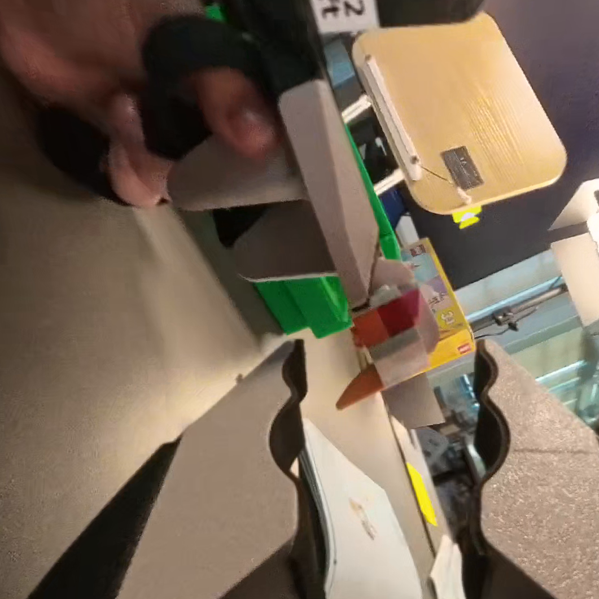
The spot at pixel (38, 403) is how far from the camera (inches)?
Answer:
approximately 5.8 inches
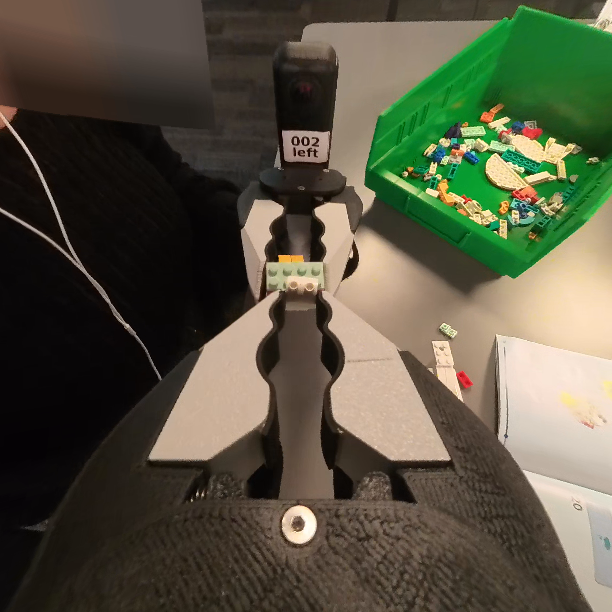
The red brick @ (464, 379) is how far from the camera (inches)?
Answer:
approximately 11.3 inches
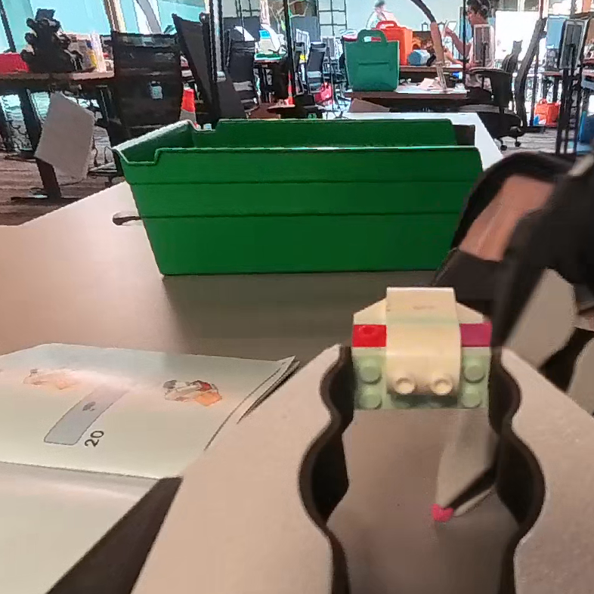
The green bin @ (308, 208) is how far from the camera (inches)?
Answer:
approximately 20.6 inches
